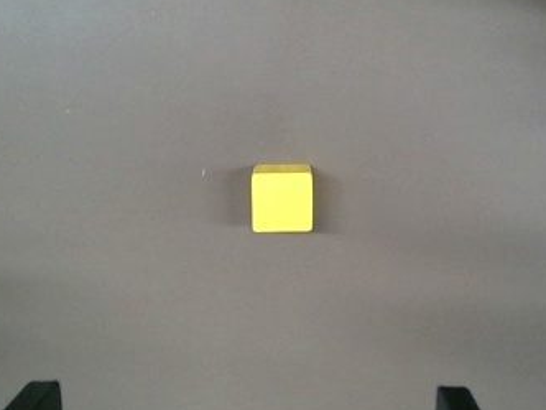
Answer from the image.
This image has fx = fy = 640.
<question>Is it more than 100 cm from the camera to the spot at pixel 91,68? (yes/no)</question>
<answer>no</answer>
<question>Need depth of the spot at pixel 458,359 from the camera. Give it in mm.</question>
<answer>Depth: 600 mm.</answer>
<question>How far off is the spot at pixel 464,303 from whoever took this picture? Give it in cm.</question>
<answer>The depth is 58.7 cm.</answer>
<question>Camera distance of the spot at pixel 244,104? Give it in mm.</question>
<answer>The depth is 558 mm.</answer>
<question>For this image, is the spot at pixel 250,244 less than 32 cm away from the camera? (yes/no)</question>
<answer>no</answer>
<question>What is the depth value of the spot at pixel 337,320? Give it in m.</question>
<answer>The spot at pixel 337,320 sits about 0.597 m away.</answer>
